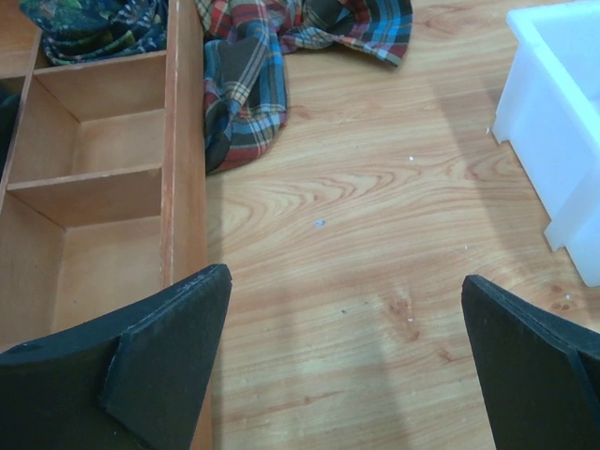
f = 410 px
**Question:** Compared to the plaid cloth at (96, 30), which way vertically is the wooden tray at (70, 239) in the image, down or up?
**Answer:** Down.

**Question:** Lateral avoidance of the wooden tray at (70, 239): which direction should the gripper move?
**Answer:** Right.

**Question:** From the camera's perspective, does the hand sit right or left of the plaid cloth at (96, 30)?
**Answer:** Right.

